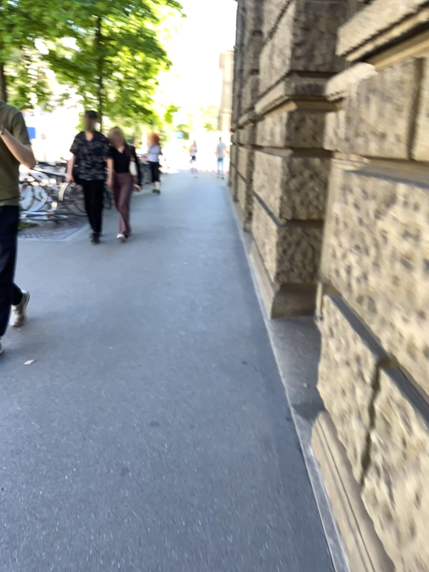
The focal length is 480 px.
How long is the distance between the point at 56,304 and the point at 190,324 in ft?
4.09

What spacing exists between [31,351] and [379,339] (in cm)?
252

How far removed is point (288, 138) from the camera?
11.6ft

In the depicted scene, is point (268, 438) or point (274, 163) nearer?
point (268, 438)

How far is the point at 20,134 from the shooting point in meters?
2.99

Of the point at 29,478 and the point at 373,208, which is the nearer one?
the point at 373,208

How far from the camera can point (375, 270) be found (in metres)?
1.43

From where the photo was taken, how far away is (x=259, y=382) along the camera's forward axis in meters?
2.85

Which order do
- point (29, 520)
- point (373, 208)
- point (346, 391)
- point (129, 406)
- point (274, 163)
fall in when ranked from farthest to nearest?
point (274, 163) > point (129, 406) > point (29, 520) > point (346, 391) > point (373, 208)

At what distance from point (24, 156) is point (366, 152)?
2203 mm

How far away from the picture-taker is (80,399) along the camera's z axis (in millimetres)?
2619

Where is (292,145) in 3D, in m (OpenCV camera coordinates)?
(0.57, -1.02, 3.52)

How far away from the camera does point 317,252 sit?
11.9 ft

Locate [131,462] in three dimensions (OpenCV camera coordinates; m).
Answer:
(-0.37, 0.79, 2.12)

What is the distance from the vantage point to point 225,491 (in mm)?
1957

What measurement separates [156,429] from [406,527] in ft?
4.70

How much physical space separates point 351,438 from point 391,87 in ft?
3.66

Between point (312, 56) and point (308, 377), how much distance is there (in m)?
2.18

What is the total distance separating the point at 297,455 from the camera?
7.17 feet

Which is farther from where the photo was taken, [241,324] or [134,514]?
[241,324]

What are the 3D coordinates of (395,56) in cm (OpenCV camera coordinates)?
(57, -73, 153)

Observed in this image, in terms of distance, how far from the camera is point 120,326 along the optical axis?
367 cm

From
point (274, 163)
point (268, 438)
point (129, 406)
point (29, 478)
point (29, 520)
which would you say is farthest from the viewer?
point (274, 163)
